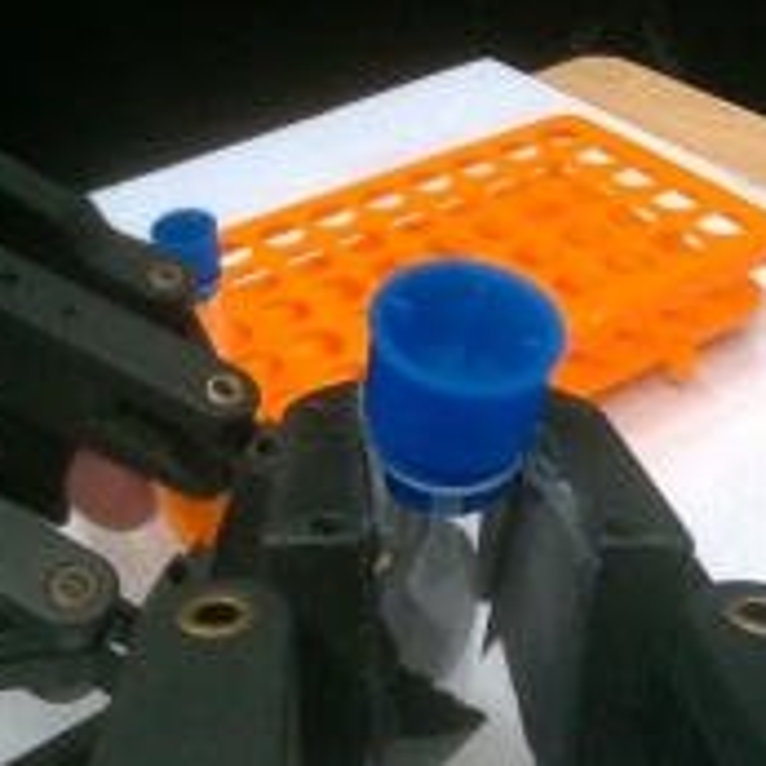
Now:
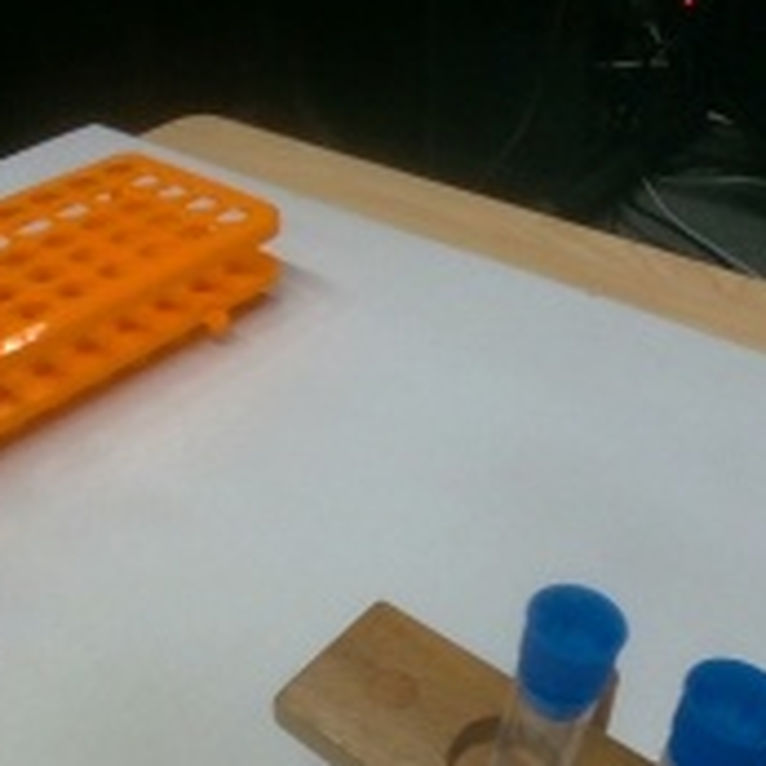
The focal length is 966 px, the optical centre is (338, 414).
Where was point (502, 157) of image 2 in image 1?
out of view
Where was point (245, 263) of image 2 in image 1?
[727, 289]
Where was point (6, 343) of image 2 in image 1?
hidden
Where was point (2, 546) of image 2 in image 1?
hidden
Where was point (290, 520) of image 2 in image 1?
out of view
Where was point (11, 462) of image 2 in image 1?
hidden
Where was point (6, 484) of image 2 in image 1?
hidden
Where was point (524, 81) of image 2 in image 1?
out of view
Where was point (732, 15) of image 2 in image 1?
out of view
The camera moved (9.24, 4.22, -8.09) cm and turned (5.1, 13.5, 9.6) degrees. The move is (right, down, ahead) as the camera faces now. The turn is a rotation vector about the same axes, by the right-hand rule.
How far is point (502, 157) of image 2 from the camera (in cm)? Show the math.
In image 1: out of view, so can't triangulate
Depth by eye: about 164.1 cm
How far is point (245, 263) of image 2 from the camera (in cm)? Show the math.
In image 1: (727, 289)
Lens distortion: small
Without the rotation = (727, 289) rotated by (-5.1, -13.5, -9.6) degrees = (463, 340)
Disparity in x = 463 - 245 = 218 px
Pixels from centre = 463 - 338 = 125 px
Depth = (focal length * move right - pixels from centre * move ahead) / disparity = (966 * 9.24 - 125 * (-8.09)) / 218 = (8925.84 - (-1011.25)) / 218 = 9937.09 / 218 = 45.6 cm
